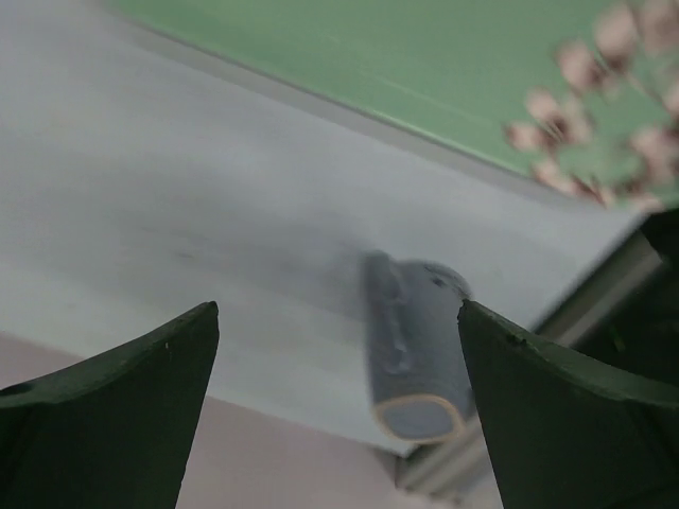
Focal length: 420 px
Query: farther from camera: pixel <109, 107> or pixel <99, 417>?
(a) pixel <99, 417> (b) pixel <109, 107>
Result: b
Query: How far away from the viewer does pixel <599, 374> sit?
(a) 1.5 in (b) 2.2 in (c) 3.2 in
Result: c
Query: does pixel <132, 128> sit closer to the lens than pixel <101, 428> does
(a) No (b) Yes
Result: a
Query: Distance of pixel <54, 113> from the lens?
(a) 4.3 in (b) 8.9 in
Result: b
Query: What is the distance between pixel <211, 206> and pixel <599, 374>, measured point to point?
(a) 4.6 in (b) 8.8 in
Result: b
